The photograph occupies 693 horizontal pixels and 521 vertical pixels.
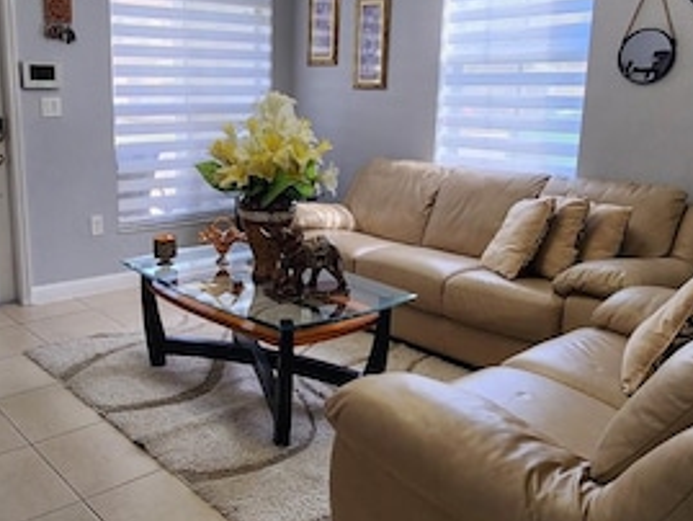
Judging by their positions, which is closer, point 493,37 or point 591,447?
point 591,447

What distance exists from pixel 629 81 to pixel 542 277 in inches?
40.3

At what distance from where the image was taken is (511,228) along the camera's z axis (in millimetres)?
3249

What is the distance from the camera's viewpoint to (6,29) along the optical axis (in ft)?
11.1

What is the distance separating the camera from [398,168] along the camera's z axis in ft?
13.4

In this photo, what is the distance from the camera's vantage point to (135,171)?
13.7 feet

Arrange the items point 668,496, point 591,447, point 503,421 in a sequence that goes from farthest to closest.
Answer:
point 591,447 → point 503,421 → point 668,496

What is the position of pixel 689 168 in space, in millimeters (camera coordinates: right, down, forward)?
(1482, -417, 3251)

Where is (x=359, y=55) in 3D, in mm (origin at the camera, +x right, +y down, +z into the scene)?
(54, -1331, 4416)

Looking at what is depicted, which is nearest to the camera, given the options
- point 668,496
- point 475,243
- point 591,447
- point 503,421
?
point 668,496

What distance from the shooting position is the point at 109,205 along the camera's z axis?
405 centimetres

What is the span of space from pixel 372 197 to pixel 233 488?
7.44 ft

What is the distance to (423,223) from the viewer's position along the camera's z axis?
3.84 m

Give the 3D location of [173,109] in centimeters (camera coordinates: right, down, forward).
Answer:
(-113, -98, 428)

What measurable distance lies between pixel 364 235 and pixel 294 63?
5.30ft

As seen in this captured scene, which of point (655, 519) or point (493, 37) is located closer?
point (655, 519)

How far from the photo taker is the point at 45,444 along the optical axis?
2.34 metres

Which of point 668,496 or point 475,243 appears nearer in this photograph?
point 668,496

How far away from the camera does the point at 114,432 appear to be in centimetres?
247

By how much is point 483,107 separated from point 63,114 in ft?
7.80

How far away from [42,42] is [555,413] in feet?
10.4

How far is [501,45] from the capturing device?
12.4ft

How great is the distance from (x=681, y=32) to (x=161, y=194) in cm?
297
